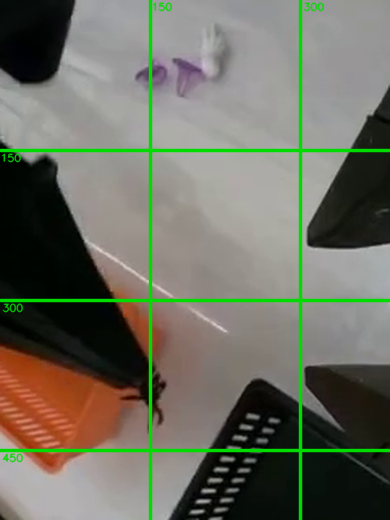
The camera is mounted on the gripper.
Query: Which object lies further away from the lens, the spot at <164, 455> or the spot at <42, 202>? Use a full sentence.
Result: Out of the spot at <164, 455> and the spot at <42, 202>, the one further from the camera is the spot at <164, 455>.
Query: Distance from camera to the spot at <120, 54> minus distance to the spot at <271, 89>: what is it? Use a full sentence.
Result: Taking the spot at <271, 89> as the reference, the spot at <120, 54> is farther away by 7.1 centimetres.
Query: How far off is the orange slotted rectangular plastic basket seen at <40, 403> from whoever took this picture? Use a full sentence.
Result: The orange slotted rectangular plastic basket seen at <40, 403> is at a depth of 37.3 centimetres.
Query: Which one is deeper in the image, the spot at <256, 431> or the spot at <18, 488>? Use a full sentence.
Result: Checking the spot at <18, 488> against the spot at <256, 431>, the farther from the camera turns out to be the spot at <18, 488>.
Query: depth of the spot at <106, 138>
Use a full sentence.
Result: The z-distance from the camera to the spot at <106, 138> is 42.1 centimetres.
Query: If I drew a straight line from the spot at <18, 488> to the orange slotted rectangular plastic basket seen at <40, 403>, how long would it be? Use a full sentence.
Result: From the spot at <18, 488> to the orange slotted rectangular plastic basket seen at <40, 403> it is 7.2 centimetres.
